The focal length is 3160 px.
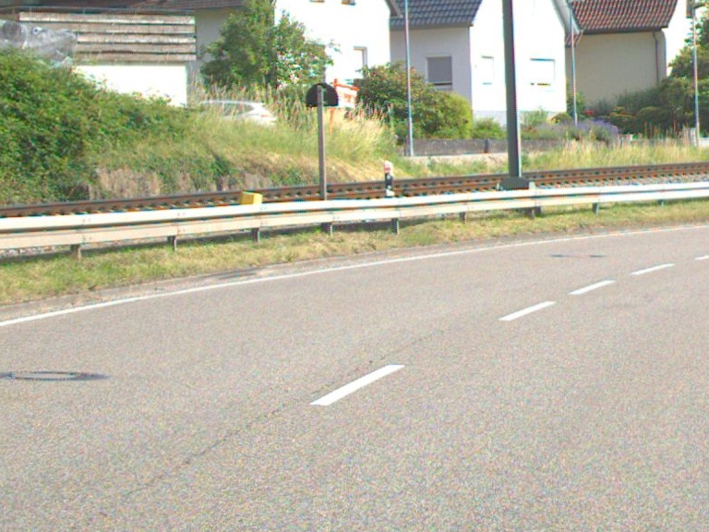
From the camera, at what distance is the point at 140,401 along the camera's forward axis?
19.4m

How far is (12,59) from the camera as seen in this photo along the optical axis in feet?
181

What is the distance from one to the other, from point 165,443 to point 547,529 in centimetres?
401

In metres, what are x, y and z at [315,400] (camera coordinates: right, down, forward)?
(-0.25, 0.84, 19.94)

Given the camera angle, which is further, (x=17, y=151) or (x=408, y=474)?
(x=17, y=151)

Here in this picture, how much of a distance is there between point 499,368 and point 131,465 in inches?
309

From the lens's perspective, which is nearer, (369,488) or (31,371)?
(369,488)

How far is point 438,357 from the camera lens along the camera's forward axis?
24107mm

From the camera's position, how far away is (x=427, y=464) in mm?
16111

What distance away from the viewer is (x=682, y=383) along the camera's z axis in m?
21.9

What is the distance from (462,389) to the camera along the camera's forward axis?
69.4ft

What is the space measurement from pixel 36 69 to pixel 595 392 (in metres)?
35.4

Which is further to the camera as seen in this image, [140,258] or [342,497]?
[140,258]

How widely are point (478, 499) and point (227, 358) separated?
30.1 feet

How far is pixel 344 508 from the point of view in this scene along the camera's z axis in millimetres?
14007

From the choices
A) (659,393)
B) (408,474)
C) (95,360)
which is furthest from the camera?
(95,360)

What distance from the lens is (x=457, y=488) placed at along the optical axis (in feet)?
48.3

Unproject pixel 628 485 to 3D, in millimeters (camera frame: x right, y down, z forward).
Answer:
(1318, 1050, 15235)

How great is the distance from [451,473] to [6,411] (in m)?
3.99

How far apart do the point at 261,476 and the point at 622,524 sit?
2.41 meters

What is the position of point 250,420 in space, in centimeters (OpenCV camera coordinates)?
(-59, 88, 1827)

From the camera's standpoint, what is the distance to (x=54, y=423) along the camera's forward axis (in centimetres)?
1790

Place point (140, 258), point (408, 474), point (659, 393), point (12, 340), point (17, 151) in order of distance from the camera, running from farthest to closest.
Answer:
1. point (17, 151)
2. point (140, 258)
3. point (12, 340)
4. point (659, 393)
5. point (408, 474)
